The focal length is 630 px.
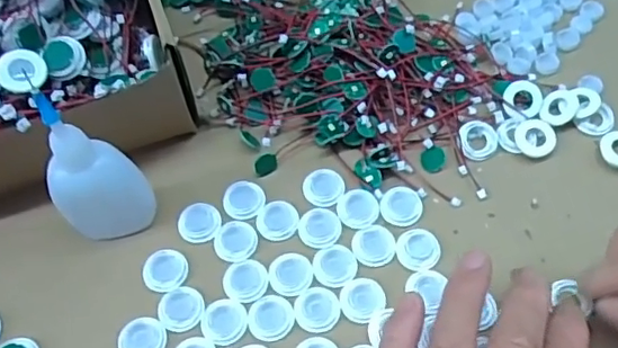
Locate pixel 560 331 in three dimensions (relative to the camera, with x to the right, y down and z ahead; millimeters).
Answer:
(113, 71, 280)

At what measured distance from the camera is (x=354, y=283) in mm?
325

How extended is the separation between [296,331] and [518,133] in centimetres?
16.9

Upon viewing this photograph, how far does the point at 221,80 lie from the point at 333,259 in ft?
0.453

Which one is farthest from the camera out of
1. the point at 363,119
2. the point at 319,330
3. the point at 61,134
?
the point at 363,119

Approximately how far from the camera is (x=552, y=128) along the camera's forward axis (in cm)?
35.8

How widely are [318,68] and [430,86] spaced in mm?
67

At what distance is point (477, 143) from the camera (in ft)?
1.186

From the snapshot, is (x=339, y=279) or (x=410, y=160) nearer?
(x=339, y=279)

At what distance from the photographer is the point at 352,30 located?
38.6cm

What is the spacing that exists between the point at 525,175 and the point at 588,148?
1.63 inches

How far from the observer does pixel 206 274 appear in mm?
331

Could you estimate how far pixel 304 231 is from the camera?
13.40 inches

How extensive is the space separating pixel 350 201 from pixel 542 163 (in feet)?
0.366

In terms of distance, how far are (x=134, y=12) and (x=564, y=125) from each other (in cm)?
26.0

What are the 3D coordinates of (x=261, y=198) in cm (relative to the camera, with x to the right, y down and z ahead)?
(-2.6, 1.4, 35.2)

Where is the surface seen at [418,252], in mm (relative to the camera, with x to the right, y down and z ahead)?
(57, 41, 330)

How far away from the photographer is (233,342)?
31.3 centimetres

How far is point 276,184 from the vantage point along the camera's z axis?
0.358m

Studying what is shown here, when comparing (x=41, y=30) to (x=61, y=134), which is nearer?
(x=61, y=134)

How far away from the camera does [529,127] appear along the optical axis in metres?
0.361

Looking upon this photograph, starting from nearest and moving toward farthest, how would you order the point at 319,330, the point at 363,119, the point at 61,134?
the point at 61,134
the point at 319,330
the point at 363,119
